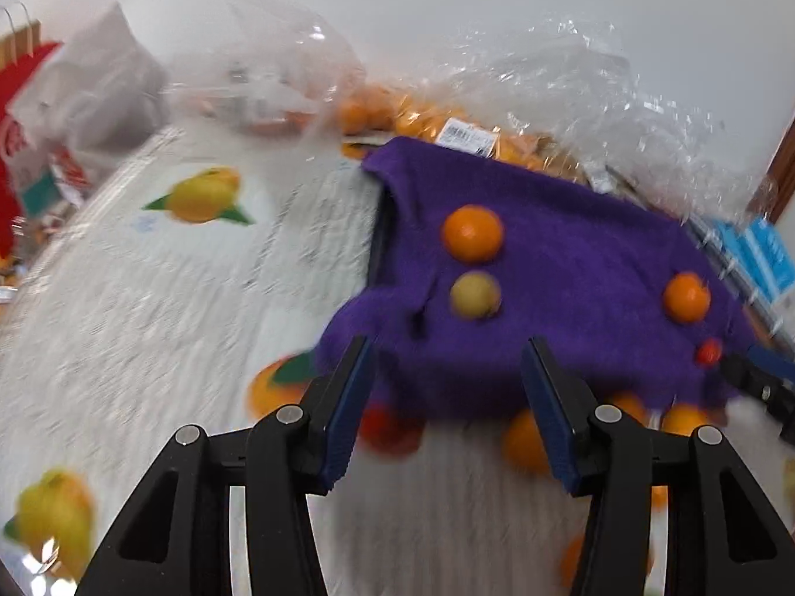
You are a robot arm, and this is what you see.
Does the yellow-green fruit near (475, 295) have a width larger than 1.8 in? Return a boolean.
false
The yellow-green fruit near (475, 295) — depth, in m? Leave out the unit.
0.19
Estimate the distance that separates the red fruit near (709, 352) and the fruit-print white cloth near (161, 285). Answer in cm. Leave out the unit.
37
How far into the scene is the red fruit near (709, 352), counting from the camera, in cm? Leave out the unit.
22
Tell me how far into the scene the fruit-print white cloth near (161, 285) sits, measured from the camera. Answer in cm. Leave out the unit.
15
